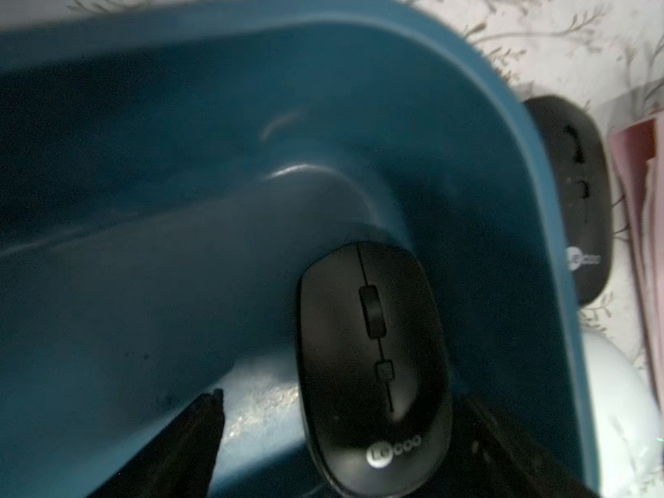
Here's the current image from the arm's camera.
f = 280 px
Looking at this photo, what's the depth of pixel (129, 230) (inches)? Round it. 4 inches
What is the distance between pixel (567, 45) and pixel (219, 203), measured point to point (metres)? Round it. 0.18 metres
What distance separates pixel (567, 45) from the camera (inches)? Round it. 5 inches
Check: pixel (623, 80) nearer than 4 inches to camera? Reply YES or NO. NO
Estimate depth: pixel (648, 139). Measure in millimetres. 138 millimetres
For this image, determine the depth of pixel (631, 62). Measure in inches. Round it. 6 inches
